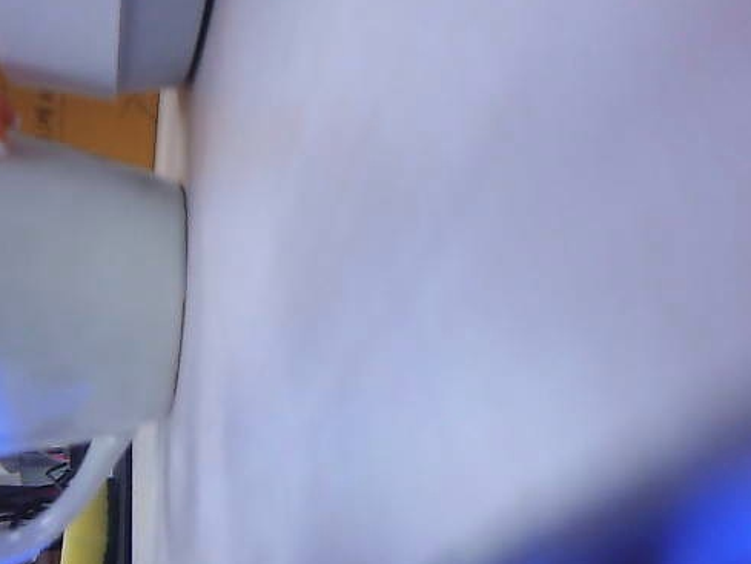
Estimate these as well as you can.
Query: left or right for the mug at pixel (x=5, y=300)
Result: Left.
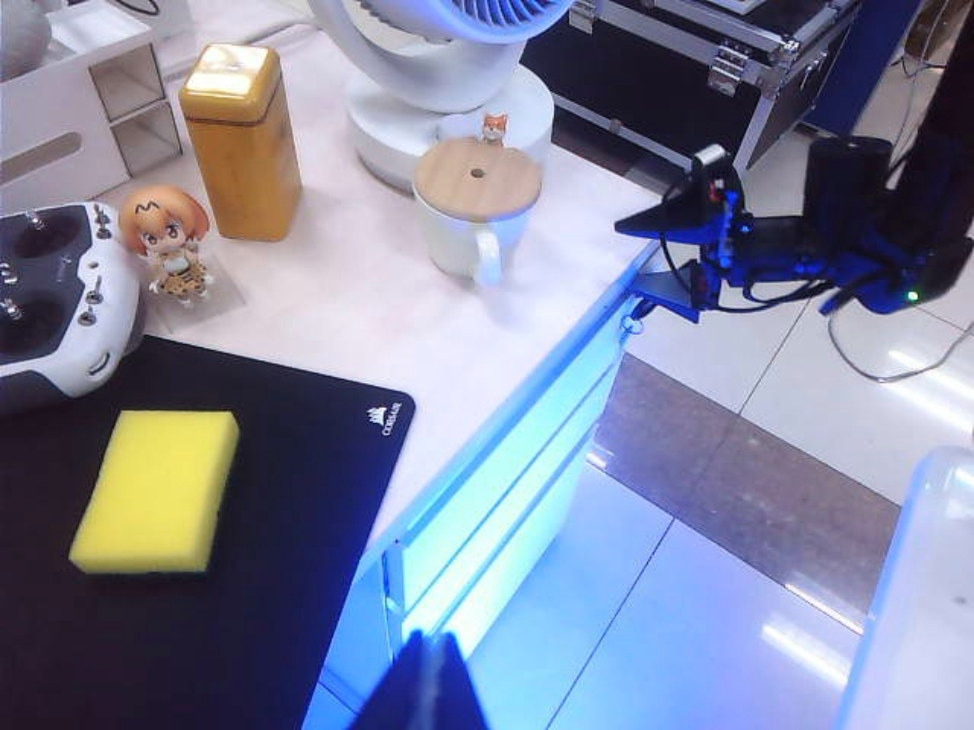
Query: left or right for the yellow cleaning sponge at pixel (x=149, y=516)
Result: Left.
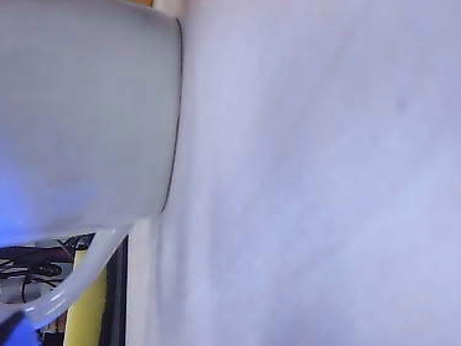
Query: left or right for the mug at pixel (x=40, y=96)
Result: Left.
